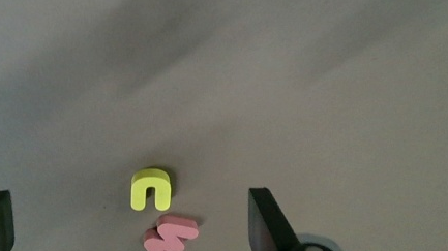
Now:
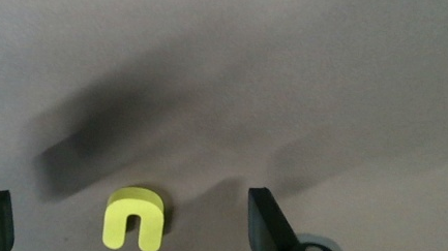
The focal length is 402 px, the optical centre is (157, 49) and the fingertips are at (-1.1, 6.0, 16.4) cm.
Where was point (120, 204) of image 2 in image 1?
[141, 181]
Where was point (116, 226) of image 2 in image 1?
[139, 195]
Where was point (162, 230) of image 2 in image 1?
[171, 195]
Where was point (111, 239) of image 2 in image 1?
[136, 204]
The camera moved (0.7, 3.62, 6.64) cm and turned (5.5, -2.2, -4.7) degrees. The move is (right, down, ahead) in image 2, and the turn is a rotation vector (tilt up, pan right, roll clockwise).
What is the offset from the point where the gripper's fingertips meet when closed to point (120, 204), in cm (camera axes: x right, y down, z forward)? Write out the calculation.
Match in image 1: (141, 181)
Lens distortion: small
With the camera's turn undone = (141, 181) rotated by (-5.5, 2.2, 4.7) degrees = (143, 224)
Shift in x = 143 - 120 = 23 px
Pixels from centre = 143 - 157 = -14 px
Depth = (focal length * move right - pixels from centre * move ahead) / shift = (402 * 0.7 - (-14) * 6.64) / 23 = (281.4 - (-92.96)) / 23 = 374.36 / 23 = 16.3 cm
Right of the camera = (x - centre x) * depth / focal length = (120 - 157) * 16.3 / 402 = -1.5 cm
Down from the camera = (y - centre y) * depth / focal length = (204 - 49) * 16.3 / 402 = 6.3 cm
From the fingertips = (right, down, depth) - fingertips = (-1.5, 6.3, 16.3) - (-1.1, 6.0, 16.4) = (-0.4, 0.3, -0.1) cm
Between the fingers? yes
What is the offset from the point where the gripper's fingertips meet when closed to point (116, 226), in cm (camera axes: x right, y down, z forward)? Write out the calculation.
Match in image 1: (139, 195)
Lens distortion: small
With the camera's turn undone = (139, 195) rotated by (-5.5, 2.2, 4.7) degrees = (140, 239)
Shift in x = 140 - 116 = 24 px
Pixels from centre = 140 - 157 = -17 px
Depth = (focal length * move right - pixels from centre * move ahead) / shift = (402 * 0.7 - (-17) * 6.64) / 24 = (281.4 - (-112.88)) / 24 = 394.28 / 24 = 16.4 cm
Right of the camera = (x - centre x) * depth / focal length = (116 - 157) * 16.4 / 402 = -1.7 cm
Down from the camera = (y - centre y) * depth / focal length = (226 - 49) * 16.4 / 402 = 7.2 cm
From the fingertips = (right, down, depth) - fingertips = (-1.7, 7.2, 16.4) - (-1.1, 6.0, 16.4) = (-0.6, 1.2, 0.0) cm
Between the fingers? maybe
